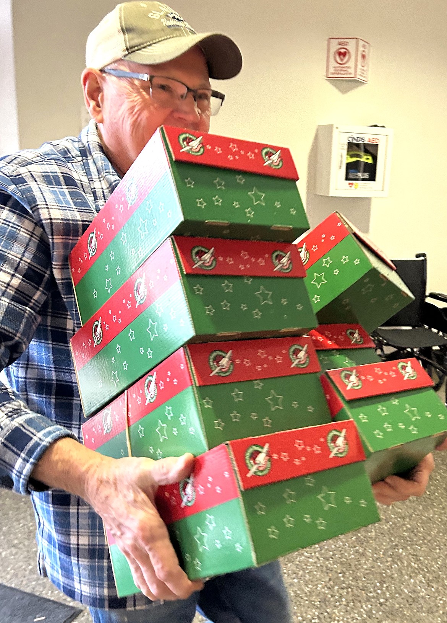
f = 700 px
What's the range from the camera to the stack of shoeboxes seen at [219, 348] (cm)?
It's about 81.7 cm away.
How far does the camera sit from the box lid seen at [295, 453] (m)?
Its depth is about 0.786 m.
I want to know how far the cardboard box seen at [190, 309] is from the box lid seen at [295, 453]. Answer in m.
They're about 0.200 m apart.
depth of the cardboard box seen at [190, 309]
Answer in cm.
Looks like 78.3 cm.
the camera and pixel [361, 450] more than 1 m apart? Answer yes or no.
No.
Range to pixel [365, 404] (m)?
About 0.893 m from the camera.
